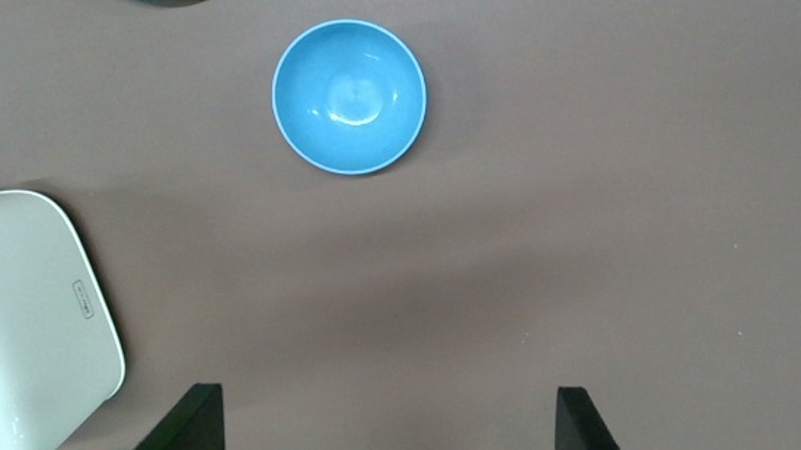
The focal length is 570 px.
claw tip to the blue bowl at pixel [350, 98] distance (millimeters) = 401
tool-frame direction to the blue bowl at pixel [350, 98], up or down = up
